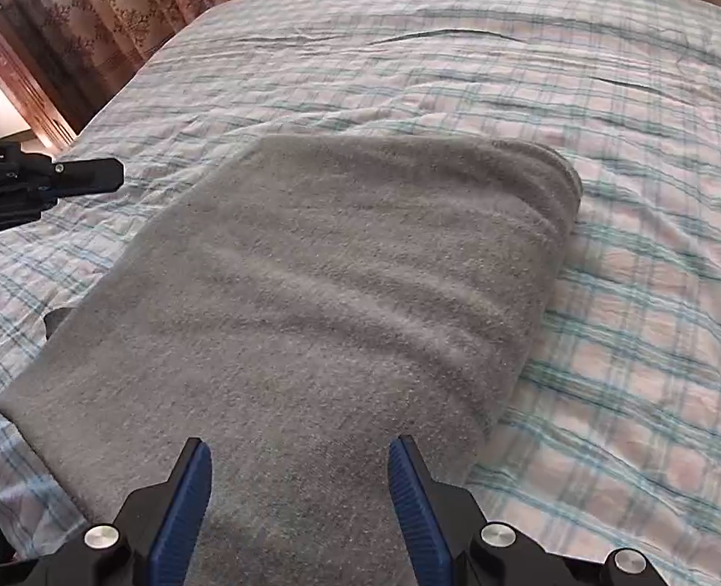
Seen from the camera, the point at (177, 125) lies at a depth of 0.487 m.
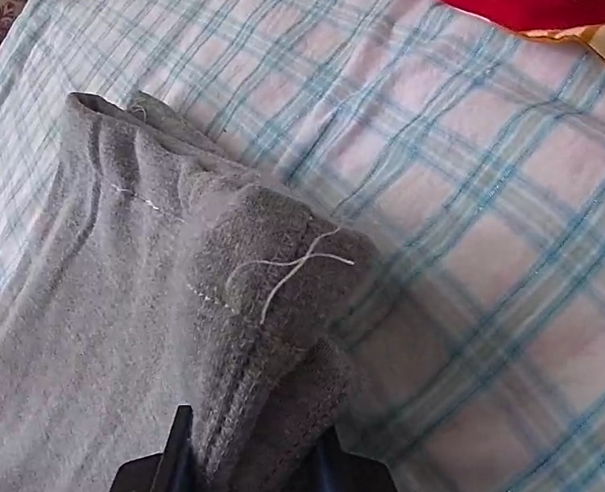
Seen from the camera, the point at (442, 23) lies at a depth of 0.166 m.
